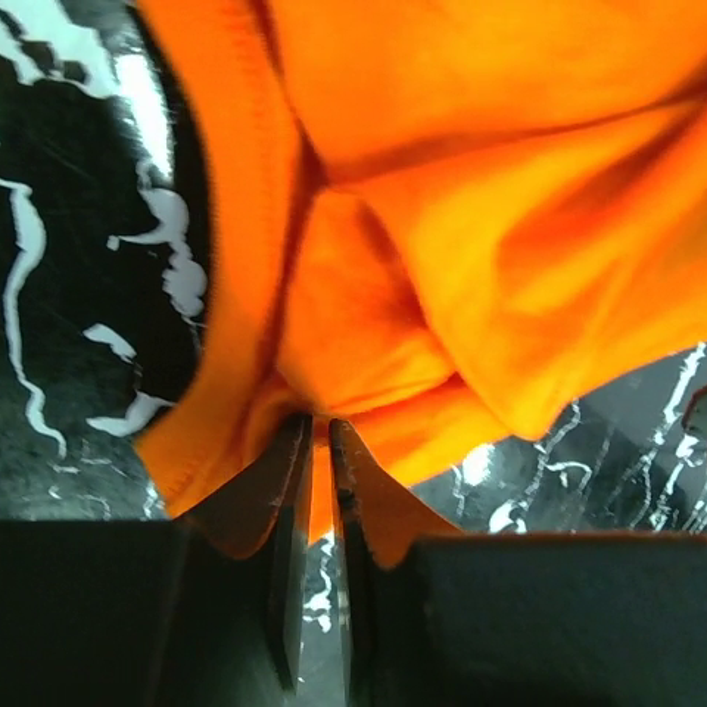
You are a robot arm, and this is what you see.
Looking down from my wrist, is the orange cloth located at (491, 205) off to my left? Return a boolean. False
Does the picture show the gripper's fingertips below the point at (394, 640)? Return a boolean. False
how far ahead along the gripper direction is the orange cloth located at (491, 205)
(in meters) Around 0.023 m
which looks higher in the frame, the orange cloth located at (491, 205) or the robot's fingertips The orange cloth located at (491, 205)
